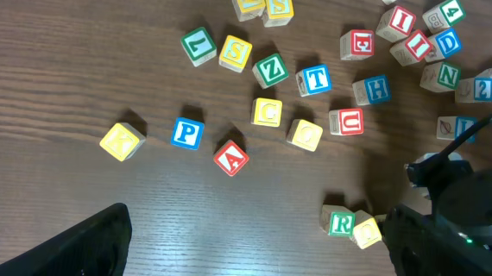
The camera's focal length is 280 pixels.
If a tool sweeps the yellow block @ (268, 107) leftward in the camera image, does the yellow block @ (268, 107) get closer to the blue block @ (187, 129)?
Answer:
yes
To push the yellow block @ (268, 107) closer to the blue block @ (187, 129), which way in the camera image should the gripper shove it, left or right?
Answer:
left
